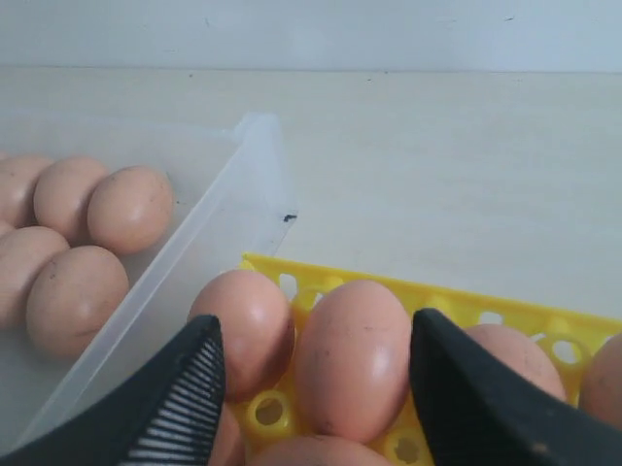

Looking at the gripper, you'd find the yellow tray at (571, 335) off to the right in this shot.
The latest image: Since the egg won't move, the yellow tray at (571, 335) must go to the left in the image to meet it.
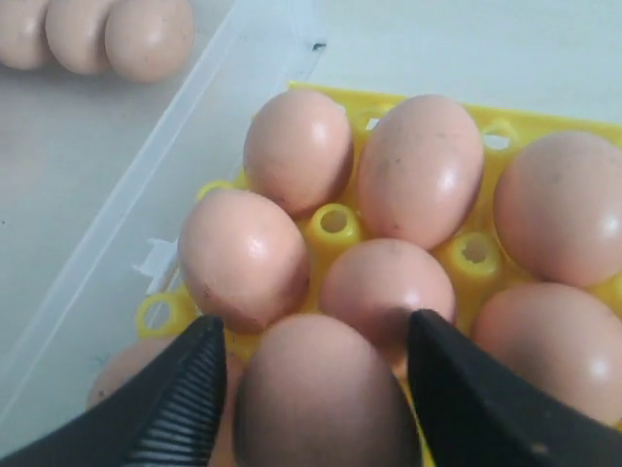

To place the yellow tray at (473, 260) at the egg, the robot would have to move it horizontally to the left in the image.
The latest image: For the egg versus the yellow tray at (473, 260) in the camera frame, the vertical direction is down.
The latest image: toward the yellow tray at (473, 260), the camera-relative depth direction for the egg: farther
